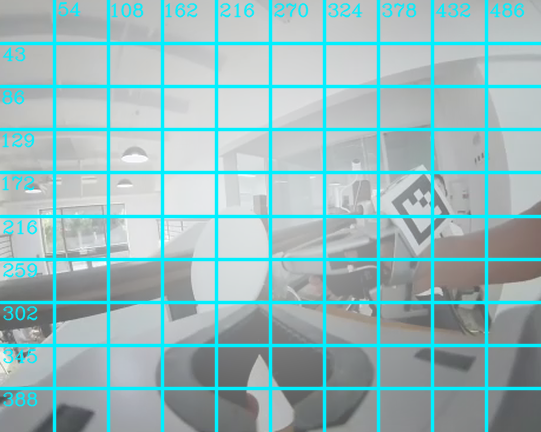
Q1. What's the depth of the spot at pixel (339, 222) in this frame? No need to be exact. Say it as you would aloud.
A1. Three feet

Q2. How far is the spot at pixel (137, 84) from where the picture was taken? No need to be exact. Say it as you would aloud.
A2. Eight feet

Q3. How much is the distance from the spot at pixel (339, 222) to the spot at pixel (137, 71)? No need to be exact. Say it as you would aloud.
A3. Thirteen feet

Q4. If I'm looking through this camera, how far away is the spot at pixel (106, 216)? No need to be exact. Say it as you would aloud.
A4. Fifteen feet

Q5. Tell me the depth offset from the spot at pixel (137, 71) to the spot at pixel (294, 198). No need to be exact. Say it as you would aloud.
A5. Eight feet

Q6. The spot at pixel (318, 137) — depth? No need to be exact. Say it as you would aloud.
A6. Twelve feet

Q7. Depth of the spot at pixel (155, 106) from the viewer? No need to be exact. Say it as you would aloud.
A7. Ten feet

